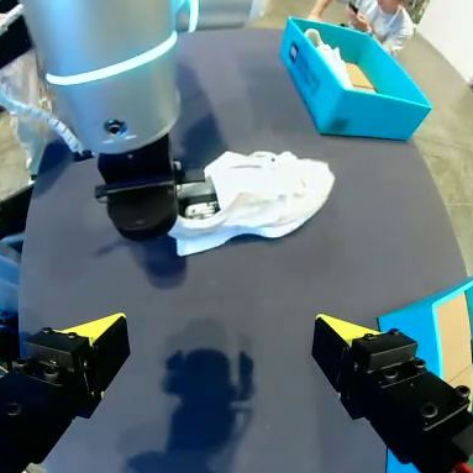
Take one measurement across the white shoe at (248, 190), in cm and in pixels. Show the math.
Real size: about 12.4 cm
Opposite edges: (242, 156), (257, 235)
Size in pixels = sqrt((257 - 242)^2 + (235 - 156)^2) = 80 px
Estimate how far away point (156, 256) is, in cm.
41.3
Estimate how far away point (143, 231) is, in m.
0.23
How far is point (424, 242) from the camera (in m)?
0.45
